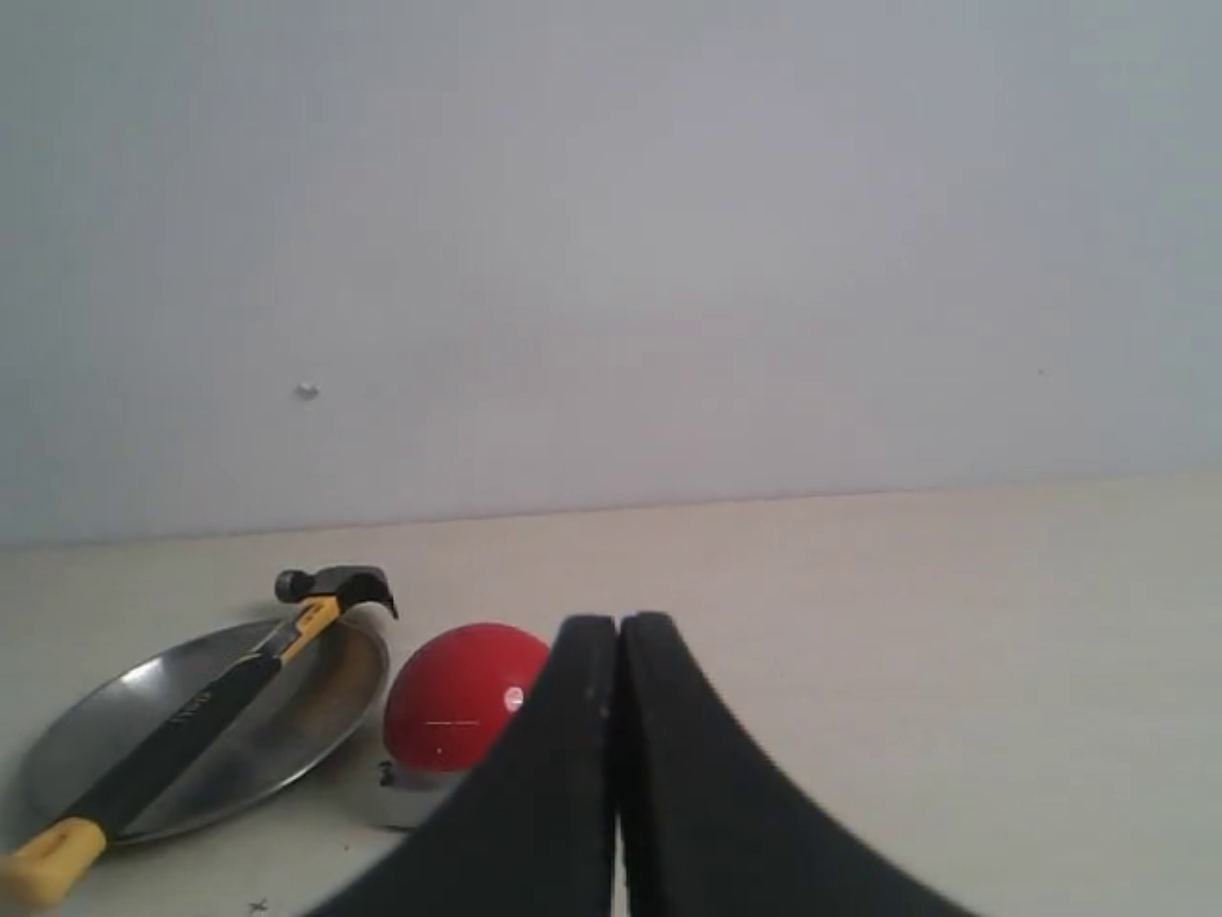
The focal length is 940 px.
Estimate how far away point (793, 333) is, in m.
0.681
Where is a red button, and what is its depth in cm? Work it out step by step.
Location: (461, 694)
Endpoints: (402, 770), (504, 625)
Apparent size = sqrt((504 - 402)^2 + (770 - 625)^2) = 177 px
Physical size: about 8.1 cm
Distance = focal length * physical size / apparent size = 940 * 8.1 / 177 = 43.0 cm
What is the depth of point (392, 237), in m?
0.718
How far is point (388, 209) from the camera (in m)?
0.709
